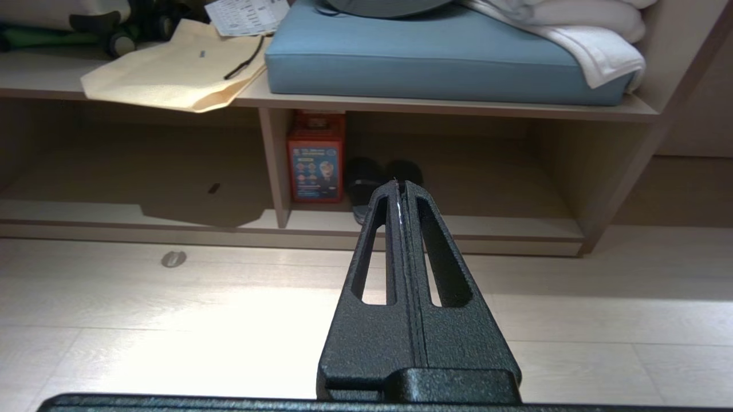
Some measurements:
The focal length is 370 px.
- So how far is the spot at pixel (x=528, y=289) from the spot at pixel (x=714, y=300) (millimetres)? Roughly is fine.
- 466 millimetres.
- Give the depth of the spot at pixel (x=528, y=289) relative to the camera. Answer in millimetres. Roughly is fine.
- 926 millimetres.
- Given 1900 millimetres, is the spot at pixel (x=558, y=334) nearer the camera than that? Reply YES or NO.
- YES.
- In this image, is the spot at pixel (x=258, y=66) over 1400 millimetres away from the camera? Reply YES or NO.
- NO.
